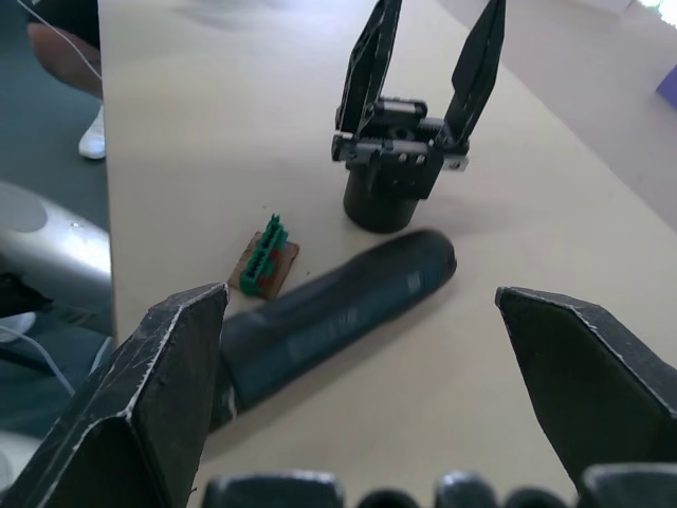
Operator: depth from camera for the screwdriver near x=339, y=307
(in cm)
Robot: About 18.8 centimetres
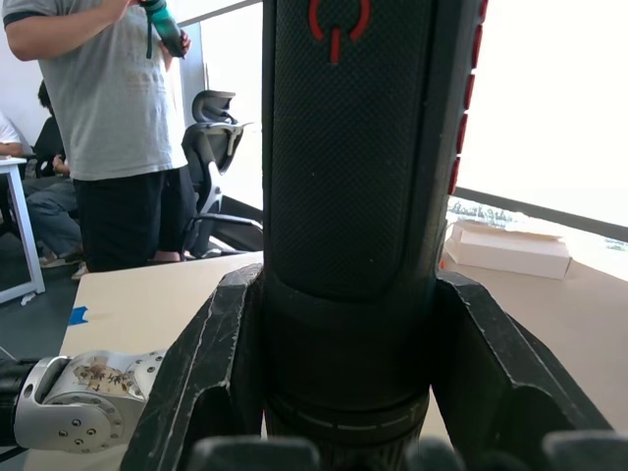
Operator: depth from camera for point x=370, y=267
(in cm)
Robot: About 6.3 centimetres
